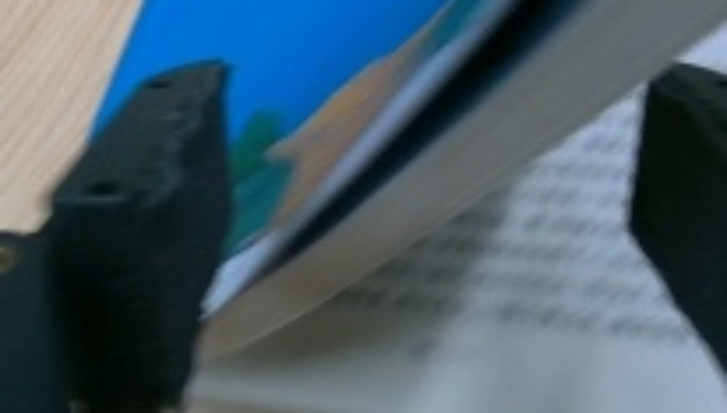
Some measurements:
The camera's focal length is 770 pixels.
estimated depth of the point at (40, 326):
7 cm
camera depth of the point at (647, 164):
10 cm
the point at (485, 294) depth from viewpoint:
18 cm
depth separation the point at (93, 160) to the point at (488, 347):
9 cm
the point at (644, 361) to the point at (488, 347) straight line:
3 cm
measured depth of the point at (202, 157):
9 cm
